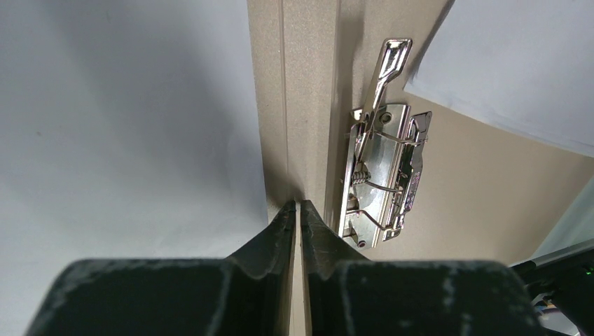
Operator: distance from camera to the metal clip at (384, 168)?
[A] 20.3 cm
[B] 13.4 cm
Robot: [B] 13.4 cm
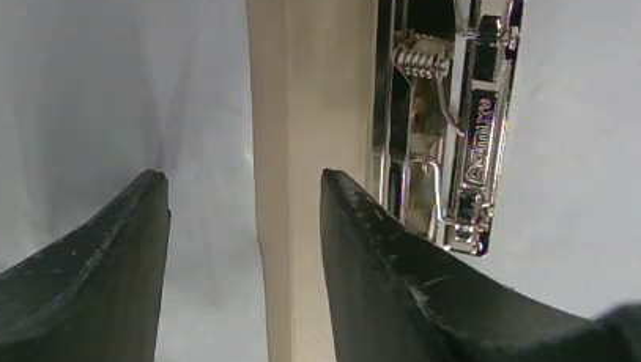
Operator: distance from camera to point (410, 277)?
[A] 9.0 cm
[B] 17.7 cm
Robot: [A] 9.0 cm
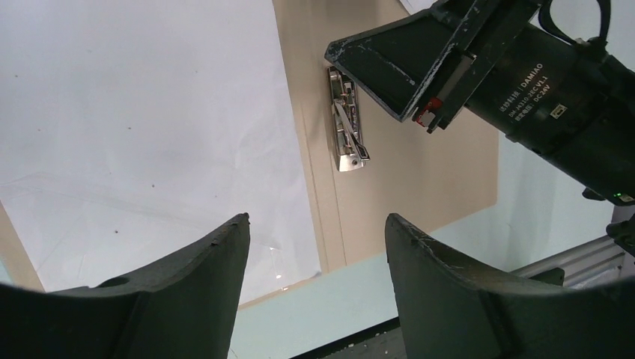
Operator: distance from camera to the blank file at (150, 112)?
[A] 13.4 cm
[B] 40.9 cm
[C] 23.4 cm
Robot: [C] 23.4 cm
